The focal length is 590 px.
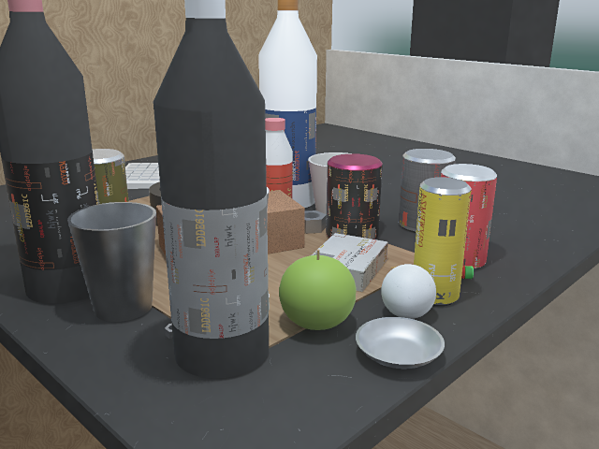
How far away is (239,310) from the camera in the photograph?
495 millimetres

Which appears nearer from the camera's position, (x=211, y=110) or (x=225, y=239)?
(x=211, y=110)

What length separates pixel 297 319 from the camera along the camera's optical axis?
56.5 centimetres

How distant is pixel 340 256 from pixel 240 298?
0.733 feet

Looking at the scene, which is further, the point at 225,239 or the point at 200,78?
the point at 225,239

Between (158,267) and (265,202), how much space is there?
0.924ft

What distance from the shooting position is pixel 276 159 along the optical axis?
83.5 centimetres

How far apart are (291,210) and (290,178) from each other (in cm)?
11.4

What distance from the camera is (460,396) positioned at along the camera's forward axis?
4.954 feet

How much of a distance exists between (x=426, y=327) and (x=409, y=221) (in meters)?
0.296

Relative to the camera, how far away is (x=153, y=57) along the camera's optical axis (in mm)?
1195

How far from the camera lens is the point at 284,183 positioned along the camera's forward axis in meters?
0.851

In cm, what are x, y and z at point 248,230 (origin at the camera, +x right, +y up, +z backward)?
(-4.1, -0.5, -47.7)

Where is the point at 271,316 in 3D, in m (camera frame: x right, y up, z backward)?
(-0.029, -0.096, -0.613)

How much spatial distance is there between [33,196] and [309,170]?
435 millimetres

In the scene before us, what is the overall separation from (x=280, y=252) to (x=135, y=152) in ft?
1.900

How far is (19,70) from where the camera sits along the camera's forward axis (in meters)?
0.558

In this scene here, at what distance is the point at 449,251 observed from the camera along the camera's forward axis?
24.06 inches

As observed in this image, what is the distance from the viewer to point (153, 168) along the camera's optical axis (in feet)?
3.593

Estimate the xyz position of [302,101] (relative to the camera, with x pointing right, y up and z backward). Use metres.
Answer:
(0.005, 0.183, -0.875)
